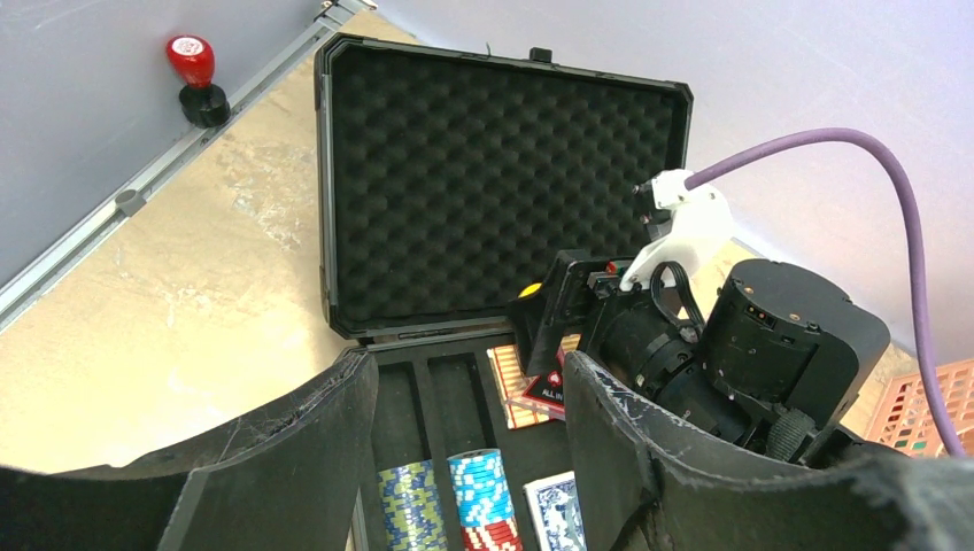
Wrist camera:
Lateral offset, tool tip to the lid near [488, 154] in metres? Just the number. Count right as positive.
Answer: 0.003
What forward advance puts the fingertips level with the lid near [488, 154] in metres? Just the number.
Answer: 0.267
